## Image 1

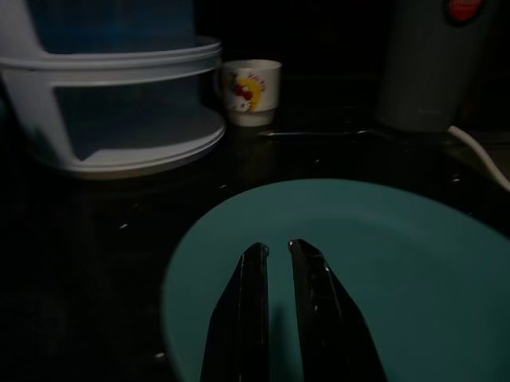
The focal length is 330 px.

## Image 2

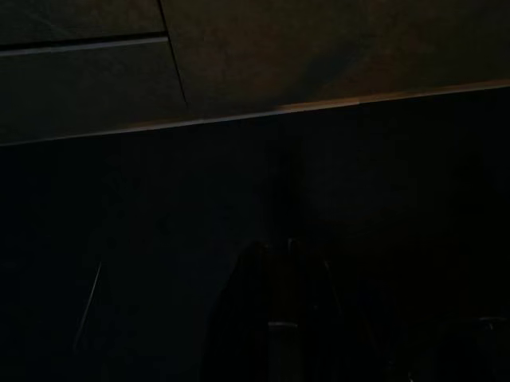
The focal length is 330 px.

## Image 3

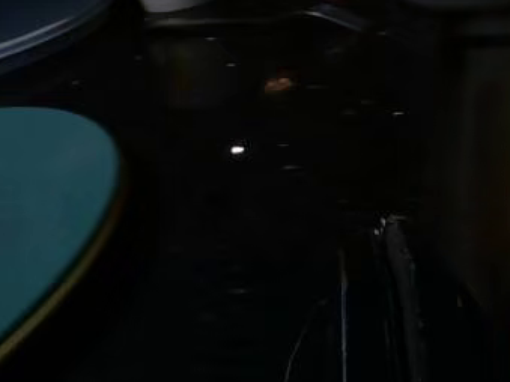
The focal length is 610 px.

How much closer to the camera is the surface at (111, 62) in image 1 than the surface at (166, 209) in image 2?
0.359 metres
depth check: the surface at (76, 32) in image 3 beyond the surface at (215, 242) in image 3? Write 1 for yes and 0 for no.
1
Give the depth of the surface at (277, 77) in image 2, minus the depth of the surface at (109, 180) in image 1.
0.175 metres
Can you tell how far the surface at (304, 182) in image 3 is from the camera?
0.244 metres
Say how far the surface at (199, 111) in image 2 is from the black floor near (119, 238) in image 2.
0.292 metres
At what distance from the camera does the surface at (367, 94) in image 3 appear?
0.300 metres
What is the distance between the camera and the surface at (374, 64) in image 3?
0.327 metres
